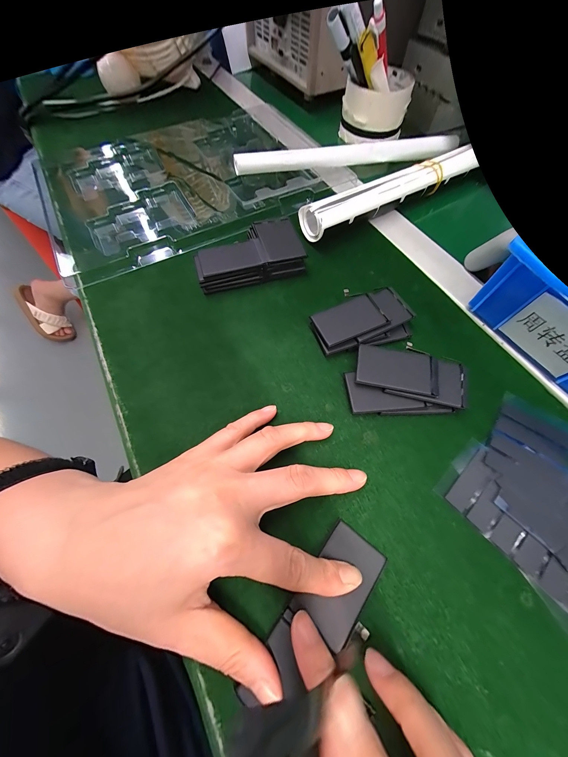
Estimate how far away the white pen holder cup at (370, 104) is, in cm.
34.0
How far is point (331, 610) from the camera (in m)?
0.139
